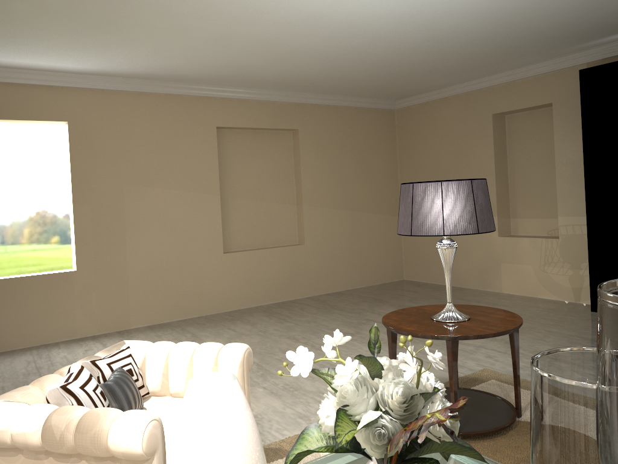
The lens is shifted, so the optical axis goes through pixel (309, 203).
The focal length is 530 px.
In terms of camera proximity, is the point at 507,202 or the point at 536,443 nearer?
the point at 536,443

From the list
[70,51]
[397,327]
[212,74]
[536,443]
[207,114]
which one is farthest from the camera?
[207,114]

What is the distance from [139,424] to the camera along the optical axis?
150 centimetres

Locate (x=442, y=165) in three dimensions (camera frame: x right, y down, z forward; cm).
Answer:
(161, -45, 642)

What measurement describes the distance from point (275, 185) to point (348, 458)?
12.5 feet

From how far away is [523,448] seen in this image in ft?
7.54

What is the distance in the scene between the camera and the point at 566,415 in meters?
0.89

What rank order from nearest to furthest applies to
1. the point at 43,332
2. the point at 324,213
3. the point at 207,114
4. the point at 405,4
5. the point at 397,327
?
the point at 397,327, the point at 405,4, the point at 43,332, the point at 207,114, the point at 324,213

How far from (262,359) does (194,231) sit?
198cm

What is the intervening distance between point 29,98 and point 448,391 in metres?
4.09

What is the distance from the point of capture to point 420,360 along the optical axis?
1.21 meters

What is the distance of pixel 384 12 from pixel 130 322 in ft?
11.7

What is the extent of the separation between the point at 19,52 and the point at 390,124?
438 cm

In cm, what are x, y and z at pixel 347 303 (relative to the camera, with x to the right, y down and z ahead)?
(41, 107, 569)

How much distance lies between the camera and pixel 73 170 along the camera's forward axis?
4813mm

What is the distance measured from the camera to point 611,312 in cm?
70

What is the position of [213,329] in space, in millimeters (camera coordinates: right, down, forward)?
(-862, 1144, 4848)

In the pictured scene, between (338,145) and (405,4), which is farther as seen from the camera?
(338,145)

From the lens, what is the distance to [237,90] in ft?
18.8

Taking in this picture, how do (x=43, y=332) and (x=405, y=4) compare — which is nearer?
(x=405, y=4)

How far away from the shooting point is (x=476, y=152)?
6002 millimetres

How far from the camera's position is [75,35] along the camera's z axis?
12.4 ft

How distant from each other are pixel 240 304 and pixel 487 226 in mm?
3717
